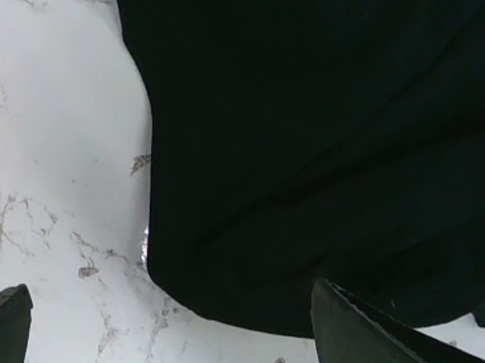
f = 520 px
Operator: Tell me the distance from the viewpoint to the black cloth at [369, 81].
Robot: 22.4 centimetres
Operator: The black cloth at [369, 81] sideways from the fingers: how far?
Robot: right by 8.6 centimetres
